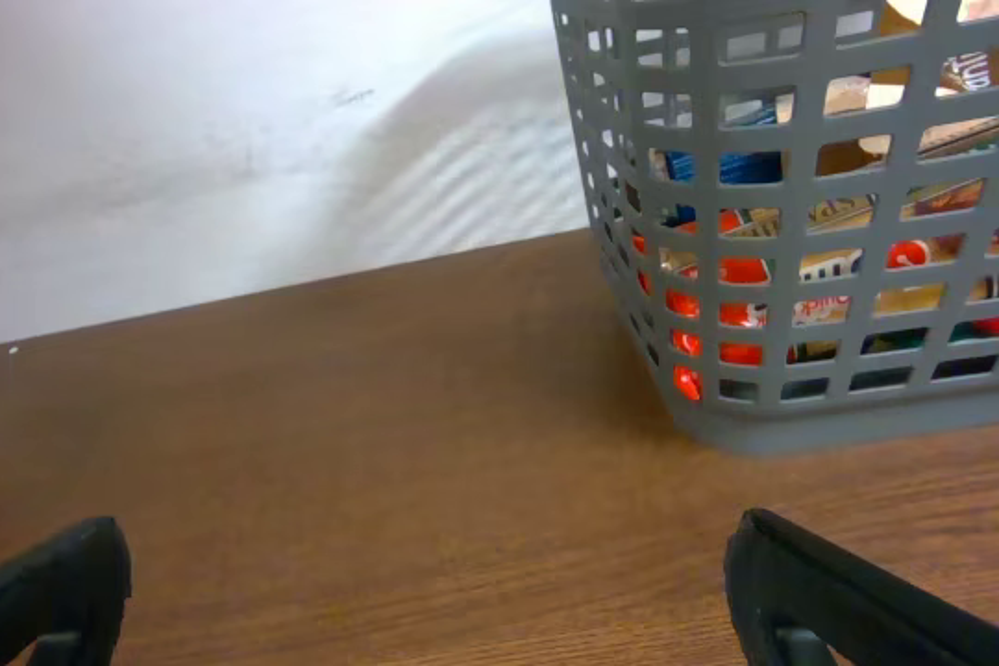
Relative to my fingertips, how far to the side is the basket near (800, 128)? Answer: 12.7 cm right
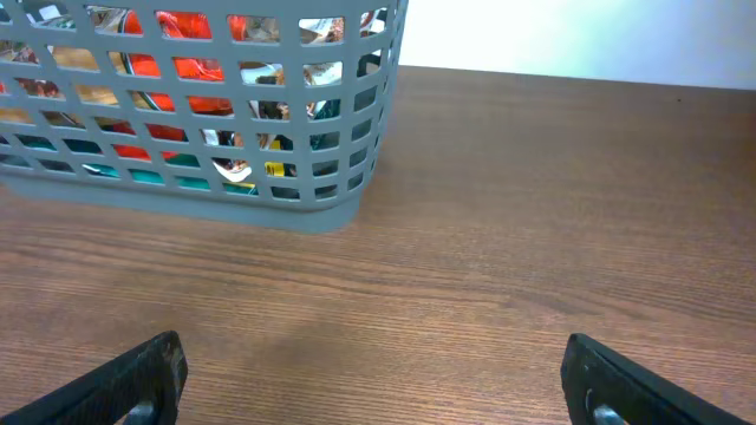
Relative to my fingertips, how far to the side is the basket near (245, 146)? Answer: 8.3 cm left
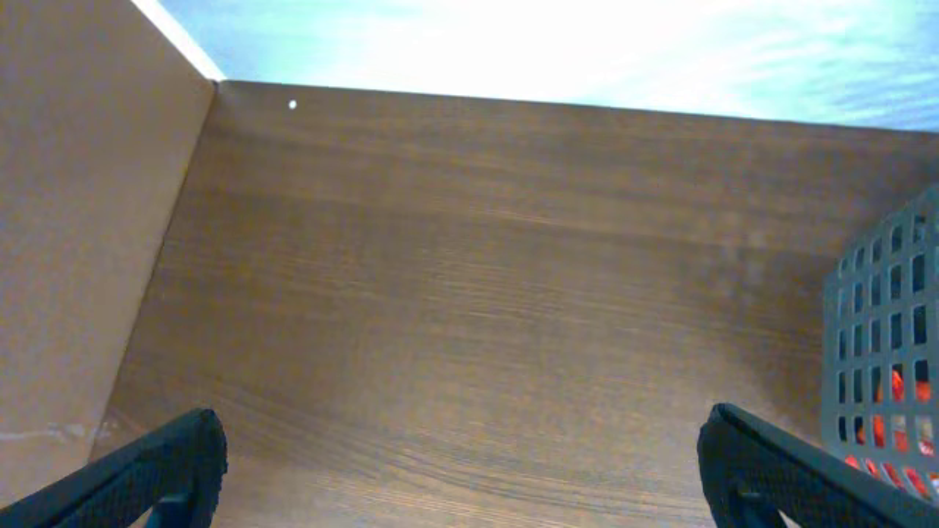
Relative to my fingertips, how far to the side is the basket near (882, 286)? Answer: 31.7 cm right
